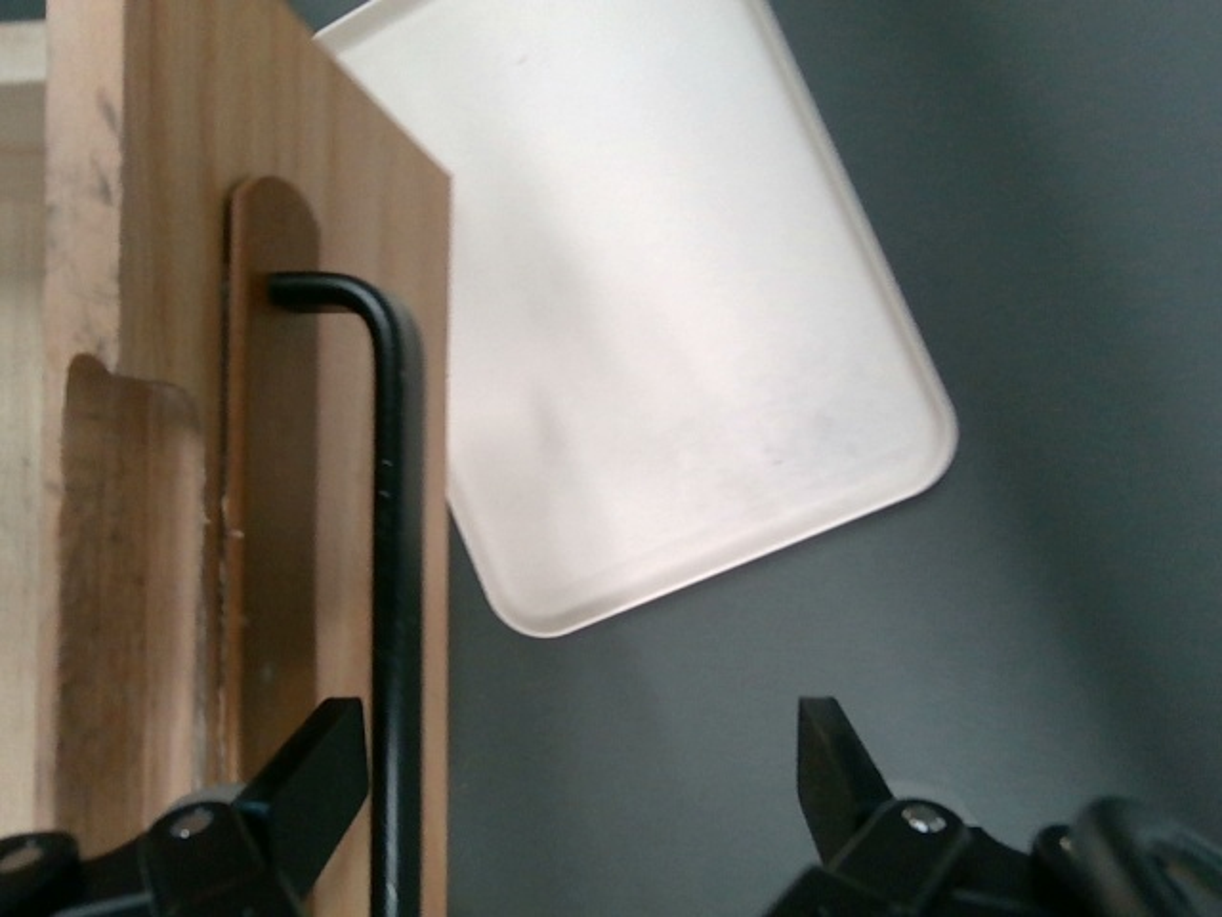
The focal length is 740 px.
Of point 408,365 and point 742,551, point 408,365 is higher.
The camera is 416 mm above the floor.
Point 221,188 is 287 mm above the floor.
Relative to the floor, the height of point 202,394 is 295 mm.
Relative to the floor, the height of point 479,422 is 0 mm.
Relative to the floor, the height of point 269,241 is 278 mm.
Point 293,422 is 273 mm above the floor.
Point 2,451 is 223 mm above the floor.
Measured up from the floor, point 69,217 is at 311 mm.
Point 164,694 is 300 mm above the floor.
